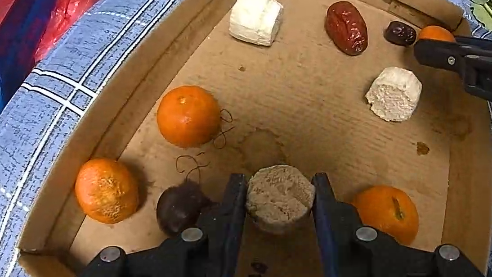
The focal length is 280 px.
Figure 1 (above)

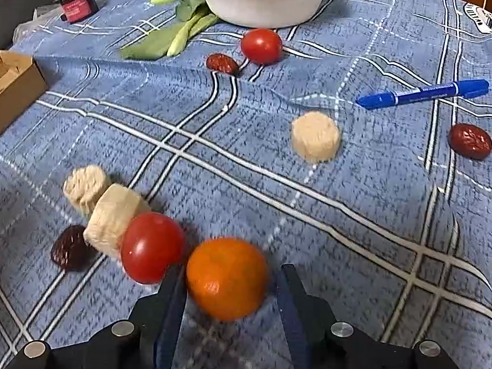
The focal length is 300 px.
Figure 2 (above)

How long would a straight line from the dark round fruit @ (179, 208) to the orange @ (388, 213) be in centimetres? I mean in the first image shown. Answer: 9.0 cm
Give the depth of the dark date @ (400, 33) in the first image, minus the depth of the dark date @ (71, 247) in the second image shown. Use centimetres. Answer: 6.5 cm
